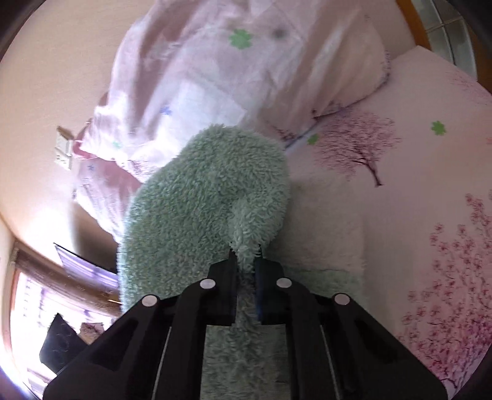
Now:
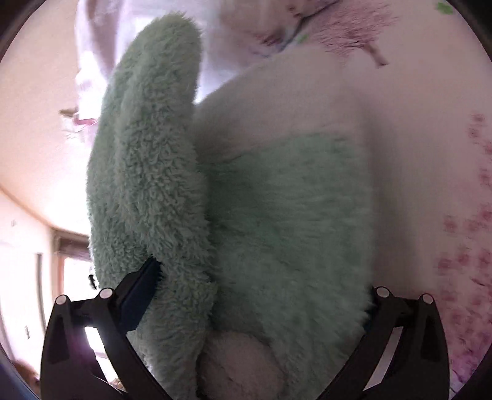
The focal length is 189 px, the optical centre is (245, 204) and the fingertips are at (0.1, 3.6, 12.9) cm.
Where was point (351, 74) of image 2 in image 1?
[353, 190]
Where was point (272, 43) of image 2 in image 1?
[288, 139]
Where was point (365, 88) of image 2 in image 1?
[362, 206]
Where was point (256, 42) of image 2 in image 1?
[278, 137]
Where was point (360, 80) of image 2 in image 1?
[359, 198]
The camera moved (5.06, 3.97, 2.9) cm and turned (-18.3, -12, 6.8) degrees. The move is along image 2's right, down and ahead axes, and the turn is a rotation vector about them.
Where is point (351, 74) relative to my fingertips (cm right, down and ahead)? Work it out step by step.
In image 1: (353, 190)
Lens distortion: too large to triangulate
Depth by eye ≈ 11.9 cm
Right of the camera ≈ 9.5 cm
Down from the camera ≈ -11.7 cm
From the fingertips = (right, down, depth) - fingertips = (9.5, -11.7, 11.9) - (0.1, 3.6, 12.9) = (9.4, -15.3, -1.0) cm
Between the fingers? no
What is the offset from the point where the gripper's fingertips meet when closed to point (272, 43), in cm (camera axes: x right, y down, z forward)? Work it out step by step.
In image 1: (288, 139)
Lens distortion: too large to triangulate
Depth by eye ≈ 17.5 cm
Right of the camera ≈ 3.5 cm
Down from the camera ≈ -20.8 cm
From the fingertips = (right, down, depth) - fingertips = (3.5, -20.8, 17.5) - (0.1, 3.6, 12.9) = (3.4, -24.4, 4.6) cm
Between the fingers? no
